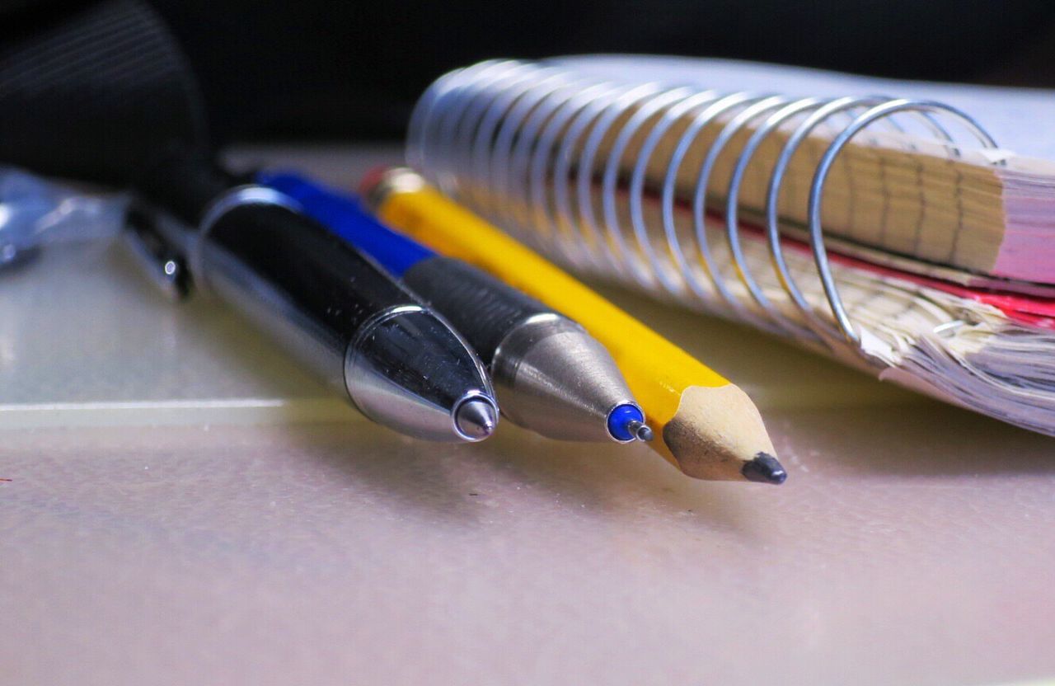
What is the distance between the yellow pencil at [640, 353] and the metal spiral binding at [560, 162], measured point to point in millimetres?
Roughly 60mm.
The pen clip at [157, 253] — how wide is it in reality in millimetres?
Roughly 5mm.
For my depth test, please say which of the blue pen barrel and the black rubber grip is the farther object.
The blue pen barrel.
